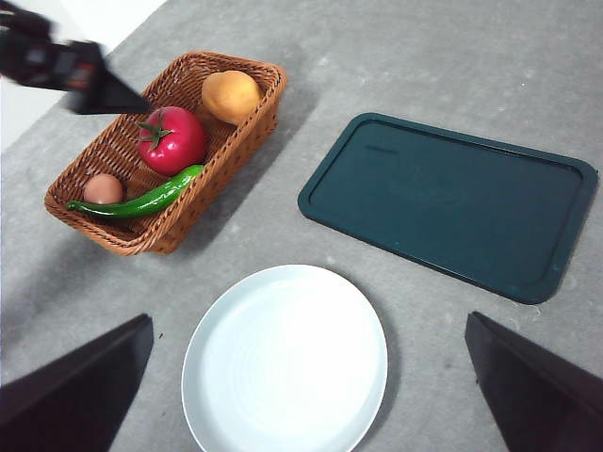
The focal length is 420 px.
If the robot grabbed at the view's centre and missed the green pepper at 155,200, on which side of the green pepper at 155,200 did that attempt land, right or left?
right
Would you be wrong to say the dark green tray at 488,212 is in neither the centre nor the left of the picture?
no
